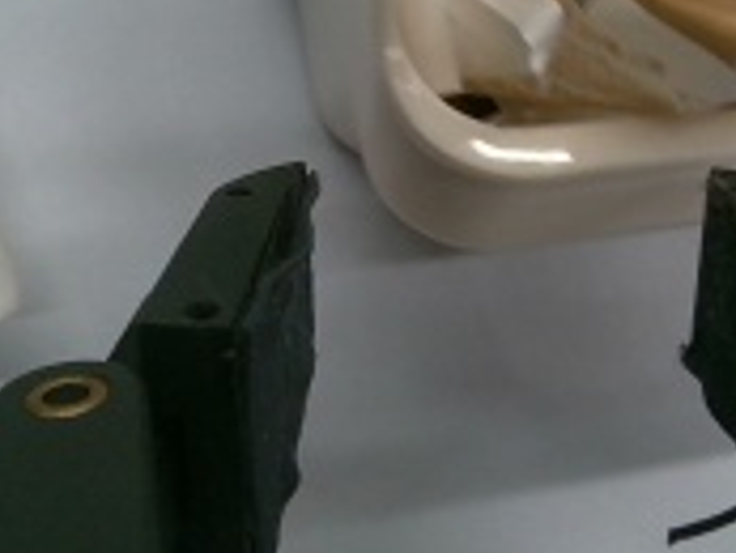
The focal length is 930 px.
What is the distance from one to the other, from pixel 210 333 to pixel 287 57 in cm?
10.9

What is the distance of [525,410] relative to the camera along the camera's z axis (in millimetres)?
141

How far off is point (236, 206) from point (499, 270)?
0.222 feet

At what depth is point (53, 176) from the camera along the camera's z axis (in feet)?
0.508

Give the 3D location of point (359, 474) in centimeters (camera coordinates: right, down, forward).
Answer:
(-0.1, 2.8, 13.4)

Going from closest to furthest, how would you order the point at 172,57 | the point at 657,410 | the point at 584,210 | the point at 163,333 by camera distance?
the point at 163,333 → the point at 584,210 → the point at 657,410 → the point at 172,57

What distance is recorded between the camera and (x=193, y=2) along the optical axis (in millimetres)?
178

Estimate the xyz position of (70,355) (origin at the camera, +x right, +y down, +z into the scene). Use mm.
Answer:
(-44, 11, 139)

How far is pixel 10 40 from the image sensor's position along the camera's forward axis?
0.169m

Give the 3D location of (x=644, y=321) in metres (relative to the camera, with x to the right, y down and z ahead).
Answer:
(0.045, 0.007, 0.150)

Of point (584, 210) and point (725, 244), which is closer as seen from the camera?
point (725, 244)

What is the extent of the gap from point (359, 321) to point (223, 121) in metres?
0.046

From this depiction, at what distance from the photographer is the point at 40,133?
159mm

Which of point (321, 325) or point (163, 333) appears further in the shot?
point (321, 325)

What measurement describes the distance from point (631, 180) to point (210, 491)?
55 millimetres

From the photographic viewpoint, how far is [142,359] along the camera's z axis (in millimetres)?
75

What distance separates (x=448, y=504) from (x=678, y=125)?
0.064 meters

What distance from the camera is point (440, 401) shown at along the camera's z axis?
140mm

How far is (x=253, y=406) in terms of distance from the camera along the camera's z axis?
7.7 centimetres

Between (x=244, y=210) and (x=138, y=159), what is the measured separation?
0.071 meters

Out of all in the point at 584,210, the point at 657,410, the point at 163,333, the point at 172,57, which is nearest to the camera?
the point at 163,333

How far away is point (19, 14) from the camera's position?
0.565 ft

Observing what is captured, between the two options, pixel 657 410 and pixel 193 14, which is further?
pixel 193 14
